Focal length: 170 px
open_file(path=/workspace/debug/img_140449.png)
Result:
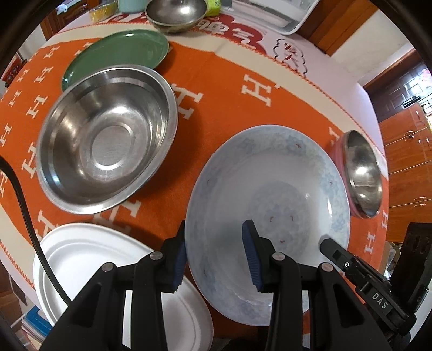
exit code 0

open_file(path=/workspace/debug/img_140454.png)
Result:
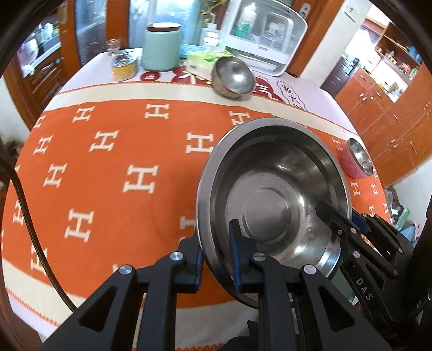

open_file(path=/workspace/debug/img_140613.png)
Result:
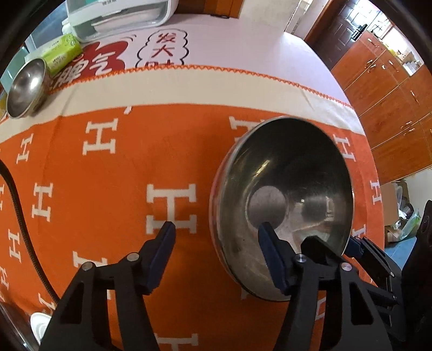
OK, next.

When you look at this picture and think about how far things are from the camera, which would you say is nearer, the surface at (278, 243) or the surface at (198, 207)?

surface at (278, 243)

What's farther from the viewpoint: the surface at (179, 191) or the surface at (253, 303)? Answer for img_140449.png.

surface at (179, 191)

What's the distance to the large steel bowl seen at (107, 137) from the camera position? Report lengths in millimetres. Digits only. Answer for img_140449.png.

154

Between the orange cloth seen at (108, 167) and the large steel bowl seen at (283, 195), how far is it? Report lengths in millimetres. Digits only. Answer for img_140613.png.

172

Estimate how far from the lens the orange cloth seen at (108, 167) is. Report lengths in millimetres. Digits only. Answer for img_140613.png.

142

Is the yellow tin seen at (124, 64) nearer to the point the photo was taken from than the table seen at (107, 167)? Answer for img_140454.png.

No

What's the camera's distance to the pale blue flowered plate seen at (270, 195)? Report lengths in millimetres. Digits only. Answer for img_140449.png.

145

